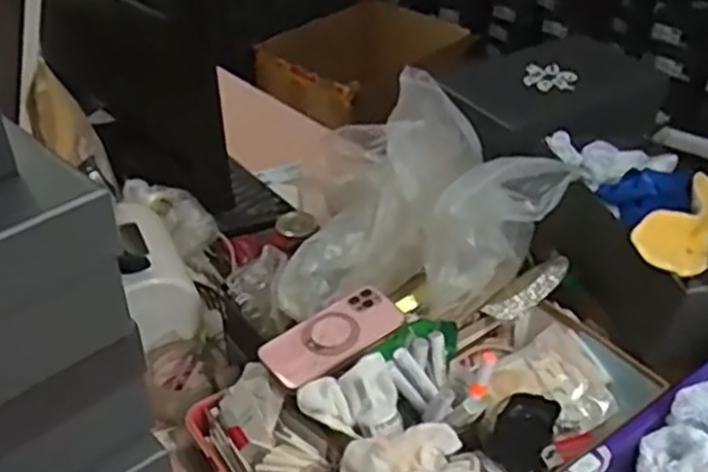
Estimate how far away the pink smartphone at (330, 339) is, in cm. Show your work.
Opposite edges: (272, 375), (393, 302)
True size across the line of sight ≈ 14.5 cm
Size in the image = √((393 − 272)² + (375 − 302)²) = 141 px
Focal length ≈ 770 px
Distance from the camera = focal length × true size ÷ size in the image = 770 × 14.5 ÷ 141 = 79.2 cm
